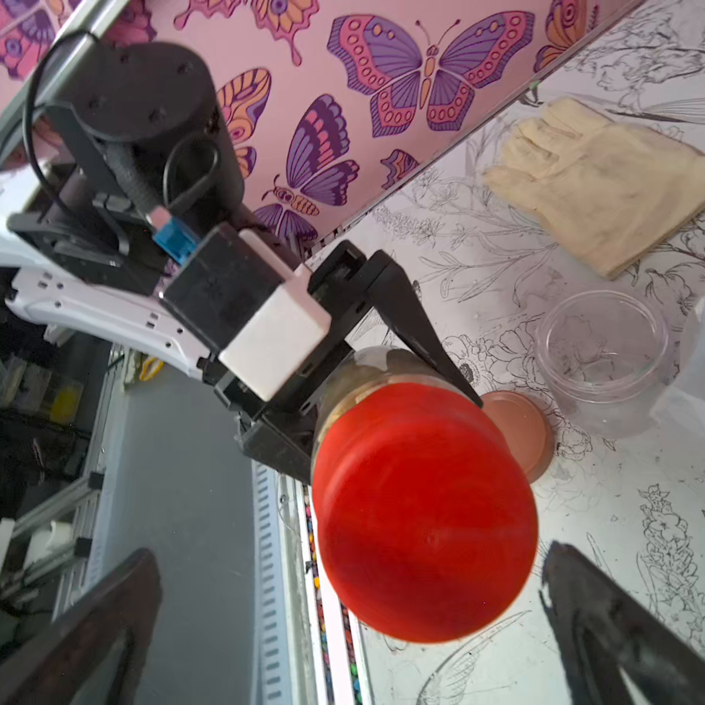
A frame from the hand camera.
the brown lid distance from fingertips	30.6 cm
